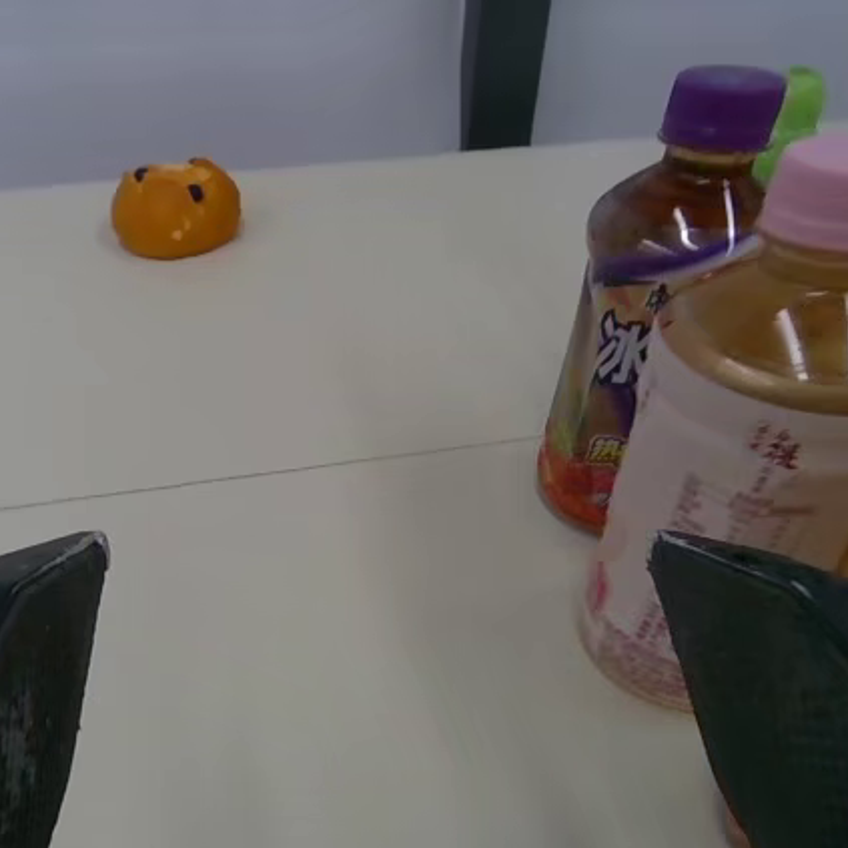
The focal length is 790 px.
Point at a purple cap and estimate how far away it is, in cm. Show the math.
Location: (724, 109)
Endpoints: (669, 99), (776, 117)
Size in the image = √((776 − 669)² + (117 − 99)²) = 109 px
True size ≈ 2.8 cm
Depth = focal length × true size / size in the image = 790 × 2.8 / 109 = 20.3 cm
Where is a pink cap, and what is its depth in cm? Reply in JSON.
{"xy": [844, 191], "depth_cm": 15.5}
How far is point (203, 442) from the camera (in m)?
0.350
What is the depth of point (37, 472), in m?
0.337
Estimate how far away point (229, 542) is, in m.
0.301
